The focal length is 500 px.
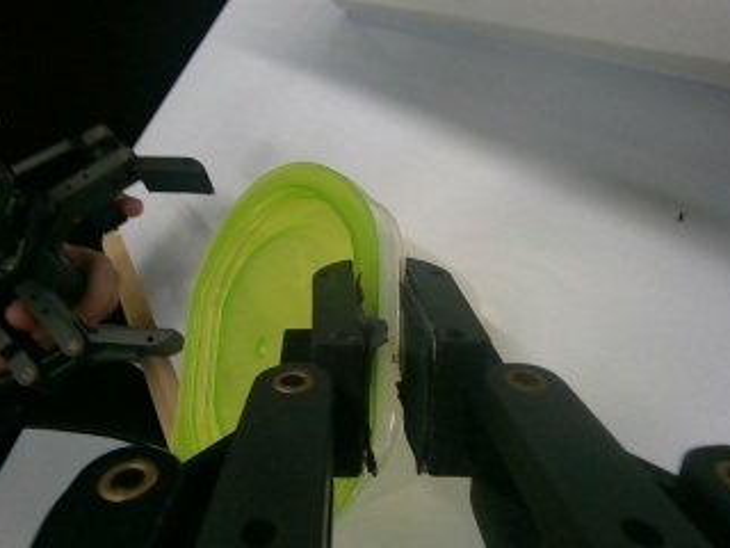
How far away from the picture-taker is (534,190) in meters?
0.187

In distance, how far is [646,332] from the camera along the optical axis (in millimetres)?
149

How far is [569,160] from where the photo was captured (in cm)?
18.3

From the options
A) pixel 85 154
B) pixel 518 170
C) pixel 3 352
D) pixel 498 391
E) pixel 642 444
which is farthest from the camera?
pixel 85 154

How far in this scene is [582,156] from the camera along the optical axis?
0.591 feet

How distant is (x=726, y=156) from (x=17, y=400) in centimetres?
42.2

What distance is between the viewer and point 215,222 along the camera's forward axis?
0.316 m

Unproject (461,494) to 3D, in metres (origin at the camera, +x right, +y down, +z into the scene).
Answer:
(0.032, 0.073, 0.165)

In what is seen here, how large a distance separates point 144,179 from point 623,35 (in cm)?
23.3

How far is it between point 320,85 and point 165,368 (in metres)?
0.196

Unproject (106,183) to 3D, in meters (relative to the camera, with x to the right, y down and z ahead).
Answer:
(-0.142, -0.049, 0.262)

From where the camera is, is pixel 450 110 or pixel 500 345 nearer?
pixel 500 345

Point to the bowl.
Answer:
(263, 284)

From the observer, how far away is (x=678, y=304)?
0.482 ft

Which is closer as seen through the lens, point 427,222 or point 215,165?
point 427,222

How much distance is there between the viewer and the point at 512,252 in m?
0.184

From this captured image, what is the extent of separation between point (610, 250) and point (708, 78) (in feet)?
0.192

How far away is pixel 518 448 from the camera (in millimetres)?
60
